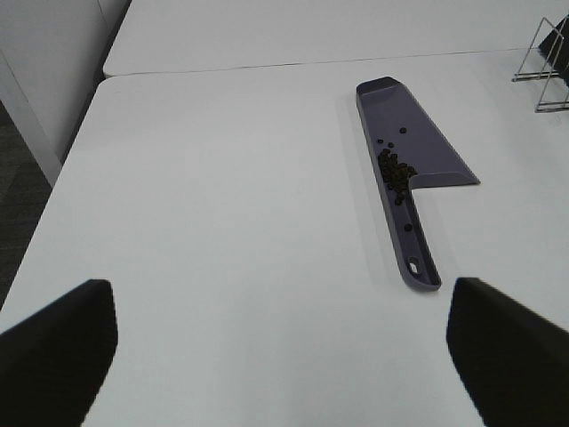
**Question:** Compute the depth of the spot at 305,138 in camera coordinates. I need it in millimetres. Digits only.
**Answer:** 576

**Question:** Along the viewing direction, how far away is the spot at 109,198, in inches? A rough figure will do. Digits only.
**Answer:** 20

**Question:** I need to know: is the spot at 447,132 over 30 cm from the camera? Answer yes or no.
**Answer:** Yes

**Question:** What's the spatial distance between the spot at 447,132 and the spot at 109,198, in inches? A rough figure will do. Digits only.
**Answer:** 17

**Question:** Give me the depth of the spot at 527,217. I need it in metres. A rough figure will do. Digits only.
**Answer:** 0.48

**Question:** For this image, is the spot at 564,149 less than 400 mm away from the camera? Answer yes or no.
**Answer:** No

